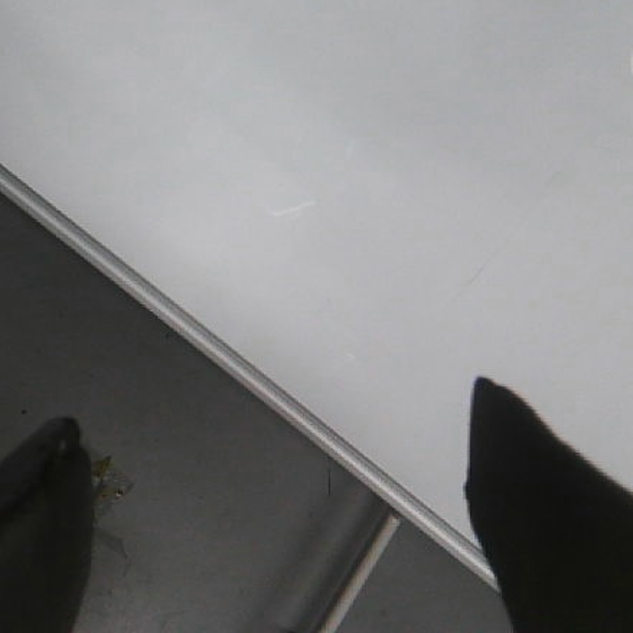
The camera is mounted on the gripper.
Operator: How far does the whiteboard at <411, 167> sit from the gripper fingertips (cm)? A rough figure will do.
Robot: 26 cm.
